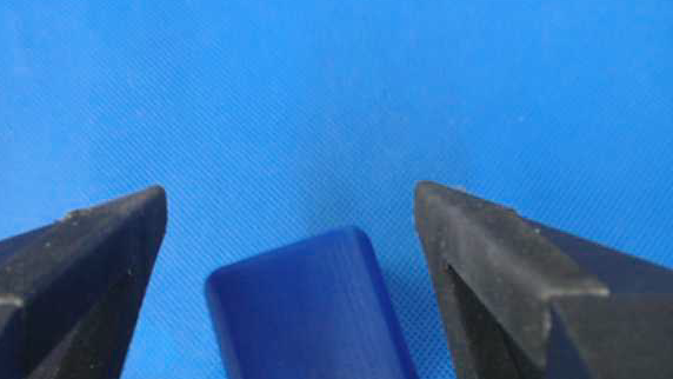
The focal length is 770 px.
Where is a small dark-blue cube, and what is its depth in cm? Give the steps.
Position in the image: (311, 324)
Edges: (226, 370), (396, 317)
Apparent size = sqrt((396 - 226)^2 + (370 - 317)^2) = 178 px
Actual size ≈ 3.8 cm
Depth = focal length * actual size / apparent size = 770 * 3.8 / 178 = 16.4 cm
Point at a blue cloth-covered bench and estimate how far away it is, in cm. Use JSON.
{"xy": [273, 32], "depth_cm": 22.9}
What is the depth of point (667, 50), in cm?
21.3
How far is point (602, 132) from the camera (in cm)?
20.8
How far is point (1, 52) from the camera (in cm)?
23.8
